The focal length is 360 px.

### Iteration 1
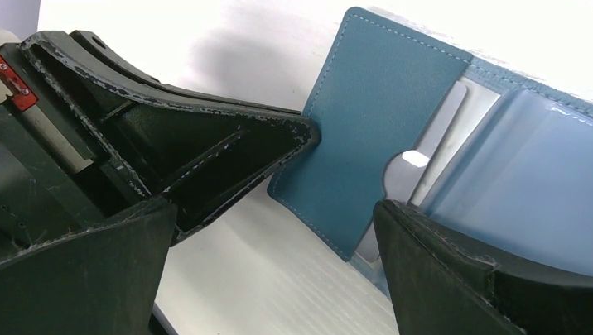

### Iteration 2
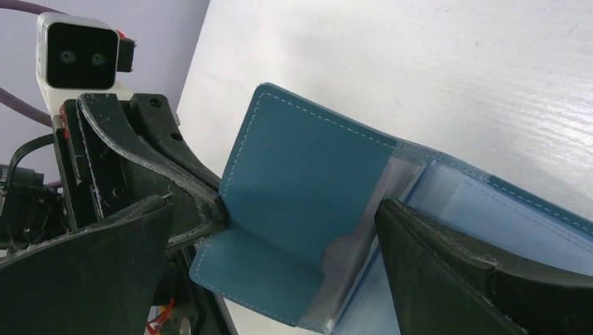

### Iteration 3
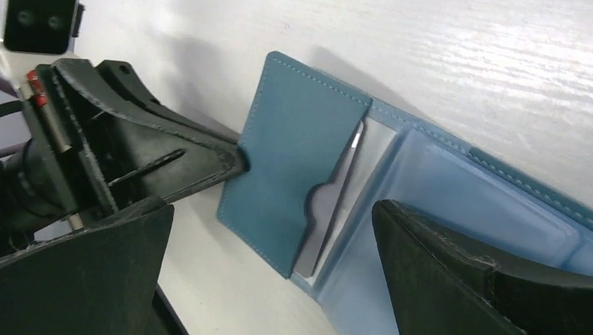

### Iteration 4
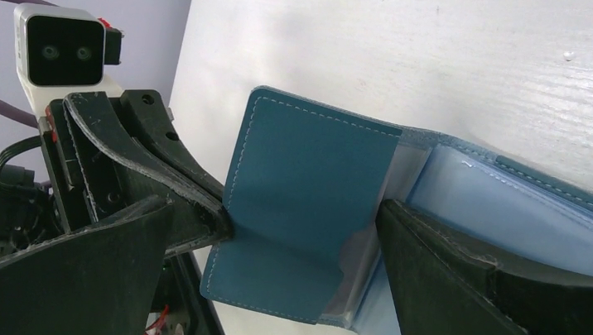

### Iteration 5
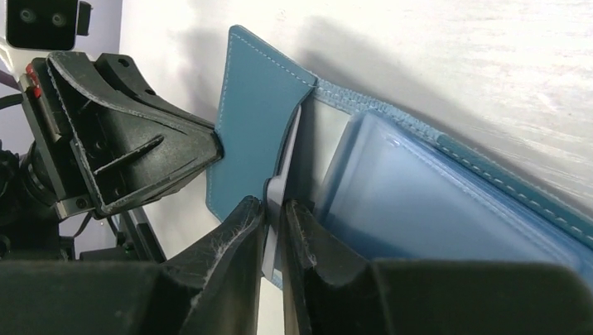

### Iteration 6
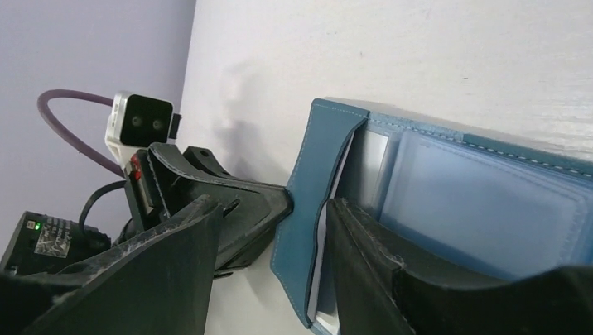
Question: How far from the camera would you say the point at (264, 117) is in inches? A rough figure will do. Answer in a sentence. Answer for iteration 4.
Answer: The estimated depth of the point at (264, 117) from the camera is 5 inches.

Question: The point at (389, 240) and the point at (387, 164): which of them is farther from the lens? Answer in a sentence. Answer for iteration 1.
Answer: Comparing how far the point at (389, 240) and the point at (387, 164) are from the camera, the farther is the point at (387, 164).

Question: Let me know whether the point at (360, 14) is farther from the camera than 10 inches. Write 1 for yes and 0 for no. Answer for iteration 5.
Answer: 0

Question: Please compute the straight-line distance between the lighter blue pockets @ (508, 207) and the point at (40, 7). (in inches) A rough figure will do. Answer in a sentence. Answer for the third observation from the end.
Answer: distance from the lighter blue pockets @ (508, 207) to the point at (40, 7) is roughly 10 inches

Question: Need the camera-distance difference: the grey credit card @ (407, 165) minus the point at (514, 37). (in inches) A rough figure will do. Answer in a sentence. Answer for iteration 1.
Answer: Behind the point at (514, 37), at a greater camera distance, sits the grey credit card @ (407, 165), by 1 inch.

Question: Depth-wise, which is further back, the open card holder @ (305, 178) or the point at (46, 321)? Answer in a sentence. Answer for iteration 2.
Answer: Of the open card holder @ (305, 178) and the point at (46, 321), the camera is farther from the open card holder @ (305, 178).

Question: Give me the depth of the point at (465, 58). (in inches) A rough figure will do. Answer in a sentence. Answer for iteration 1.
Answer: The point at (465, 58) lies at roughly 6 inches from the camera.

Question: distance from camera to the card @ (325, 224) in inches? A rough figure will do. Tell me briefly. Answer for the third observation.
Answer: From the lens, the card @ (325, 224) is about 7 inches away.

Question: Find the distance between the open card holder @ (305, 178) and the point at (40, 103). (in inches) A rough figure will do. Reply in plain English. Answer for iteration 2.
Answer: Straight-line distance, the open card holder @ (305, 178) to the point at (40, 103): 24 inches.

